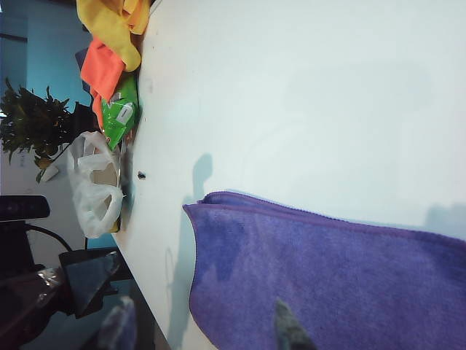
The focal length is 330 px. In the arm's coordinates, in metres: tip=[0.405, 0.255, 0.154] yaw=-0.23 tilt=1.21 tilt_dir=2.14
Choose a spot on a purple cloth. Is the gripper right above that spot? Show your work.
Purple cloth: at (362, 287)
Where the gripper would land: (444, 281)
Offset right in the image: about -0.046 m
Offset up in the image: about -0.010 m
Image right, in the arm's axes = (cos(yaw), sin(yaw)) = (cos(-0.23), sin(-0.23)) = (0.974, -0.228)
Image up, in the arm's axes = (-sin(yaw), cos(yaw)) = (0.228, 0.974)
Move = offset right * image right + offset up * image up = -0.046 * (0.974, -0.228) + (-0.010) * (0.228, 0.974) = (-0.047, 0.001) m
Target = tip + move = (0.405, 0.255) + (-0.047, 0.001) = (0.358, 0.256) m
Distance to move = sqrt((-0.047)^2 + 0.001^2) = 0.047 m
Lined up (within 0.02 m)? 0.047 >= 0.02, so no
